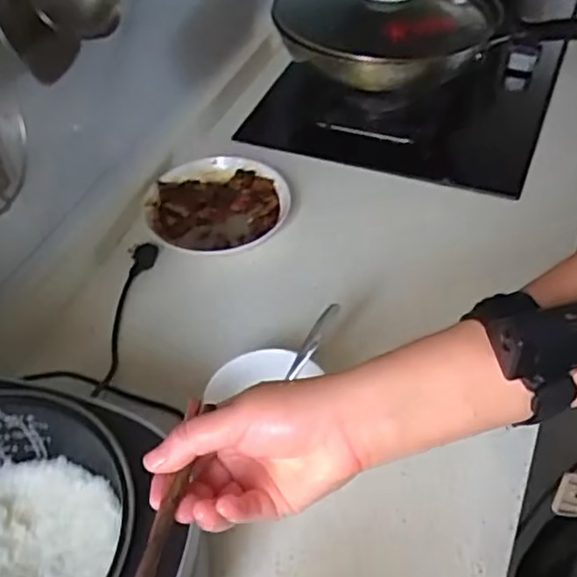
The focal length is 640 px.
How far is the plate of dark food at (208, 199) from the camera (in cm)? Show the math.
Endpoints: (144, 216), (291, 190)
Physical span ~ 20.4 cm
Span in the image = sqrt((291 - 144)**2 + (216 - 190)**2) = 149 px
Distance = focal length * physical span / span in the image = 640 * 20.4 / 149 = 87.6 cm
